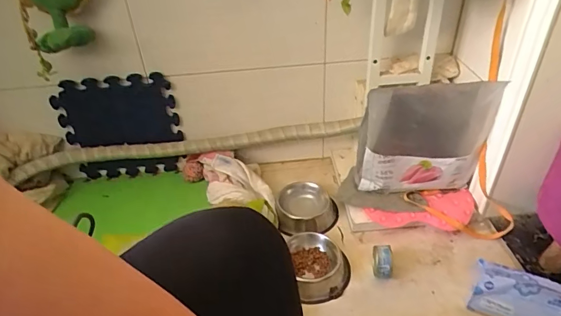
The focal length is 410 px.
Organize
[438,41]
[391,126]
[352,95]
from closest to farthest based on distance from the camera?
1. [391,126]
2. [438,41]
3. [352,95]

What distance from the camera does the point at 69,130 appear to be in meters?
1.097

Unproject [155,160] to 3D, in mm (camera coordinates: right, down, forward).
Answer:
(-350, 7, 1140)

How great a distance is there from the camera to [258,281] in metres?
0.638

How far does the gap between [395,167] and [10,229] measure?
87.1 centimetres

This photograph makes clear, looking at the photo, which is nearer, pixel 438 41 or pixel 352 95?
pixel 438 41

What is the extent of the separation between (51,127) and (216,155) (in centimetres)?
44.6

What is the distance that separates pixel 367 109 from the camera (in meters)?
0.861

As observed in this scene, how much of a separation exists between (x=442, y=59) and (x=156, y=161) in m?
0.816

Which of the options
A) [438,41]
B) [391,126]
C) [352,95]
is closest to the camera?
[391,126]

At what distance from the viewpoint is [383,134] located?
940mm

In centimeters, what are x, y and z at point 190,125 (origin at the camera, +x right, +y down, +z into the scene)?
(-28.5, -10.2, 128.9)

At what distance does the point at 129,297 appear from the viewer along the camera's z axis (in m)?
0.235

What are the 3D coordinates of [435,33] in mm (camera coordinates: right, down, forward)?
(376, -301, 988)

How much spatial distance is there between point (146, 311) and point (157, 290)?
21mm

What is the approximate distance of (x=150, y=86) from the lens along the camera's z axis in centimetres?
103.7

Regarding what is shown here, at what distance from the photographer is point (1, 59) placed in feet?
2.991

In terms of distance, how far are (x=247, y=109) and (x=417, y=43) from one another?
514 millimetres

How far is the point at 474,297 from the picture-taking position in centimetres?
79.9

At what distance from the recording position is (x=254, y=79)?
3.578ft

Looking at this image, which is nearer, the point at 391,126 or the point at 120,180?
the point at 391,126

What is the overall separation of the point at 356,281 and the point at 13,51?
0.896 metres

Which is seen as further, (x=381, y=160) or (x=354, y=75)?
(x=354, y=75)
